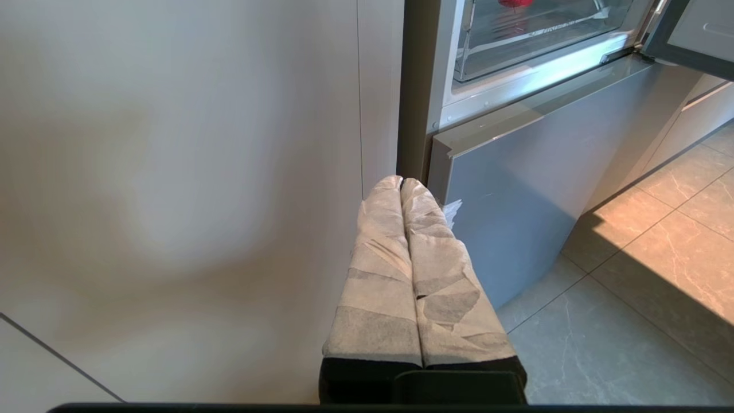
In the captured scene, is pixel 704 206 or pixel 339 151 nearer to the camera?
pixel 339 151

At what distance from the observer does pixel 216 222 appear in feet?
1.60

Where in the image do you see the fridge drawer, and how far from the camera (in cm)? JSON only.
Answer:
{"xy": [539, 43], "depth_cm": 67.5}

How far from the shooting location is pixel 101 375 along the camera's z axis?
53.8cm

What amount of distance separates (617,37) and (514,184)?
37.1 centimetres

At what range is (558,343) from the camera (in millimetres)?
1171

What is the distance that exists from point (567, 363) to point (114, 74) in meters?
1.30

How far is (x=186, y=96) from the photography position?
0.37 meters

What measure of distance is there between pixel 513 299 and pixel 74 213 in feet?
4.07

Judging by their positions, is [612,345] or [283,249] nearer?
[283,249]

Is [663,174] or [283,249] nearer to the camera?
[283,249]

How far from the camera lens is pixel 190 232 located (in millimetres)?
475

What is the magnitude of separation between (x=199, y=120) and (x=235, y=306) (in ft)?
1.09

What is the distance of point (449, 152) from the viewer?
560 mm

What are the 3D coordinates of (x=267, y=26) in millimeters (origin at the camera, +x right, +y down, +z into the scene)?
(-96, -182, 377)

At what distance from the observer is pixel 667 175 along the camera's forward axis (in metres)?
1.68

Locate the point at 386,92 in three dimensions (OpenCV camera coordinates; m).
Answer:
(0.032, -0.161, 0.520)

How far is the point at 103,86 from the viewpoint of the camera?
13.04 inches
